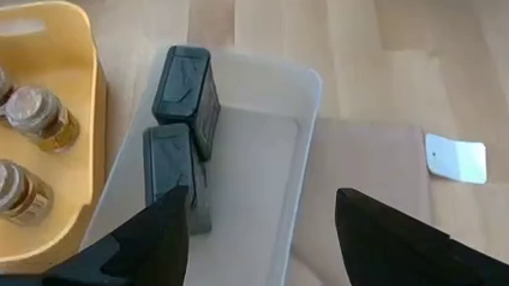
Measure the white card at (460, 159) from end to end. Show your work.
Physical size ≈ 4.7 cm
Edges: (425, 154), (485, 164)
Apparent size = √((485 − 425)² + (164 − 154)²) = 61 px
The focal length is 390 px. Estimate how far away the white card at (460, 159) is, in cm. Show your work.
Distance from the camera = focal length × physical size ÷ apparent size = 390 × 4.7 ÷ 61 = 30.0 cm
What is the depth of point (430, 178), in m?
0.312
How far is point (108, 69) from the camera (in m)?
0.386
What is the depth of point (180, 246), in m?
0.090
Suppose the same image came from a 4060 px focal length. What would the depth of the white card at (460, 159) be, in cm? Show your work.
Distance from the camera = focal length × physical size ÷ apparent size = 4060 × 4.7 ÷ 61 = 312.8 cm
